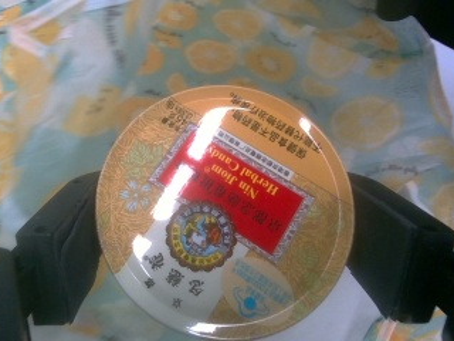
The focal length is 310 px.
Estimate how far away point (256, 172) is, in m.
0.076
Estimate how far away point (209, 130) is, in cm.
7.8
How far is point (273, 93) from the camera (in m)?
0.280
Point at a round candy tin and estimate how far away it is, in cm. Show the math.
Location: (224, 208)
Opposite edges: (97, 212), (352, 212)
Size in pixels = 352 - 97 = 255 px
True size ≈ 6.1 cm
Distance from the camera = focal length · true size / size in pixels = 310 · 6.1 / 255 = 7.4 cm
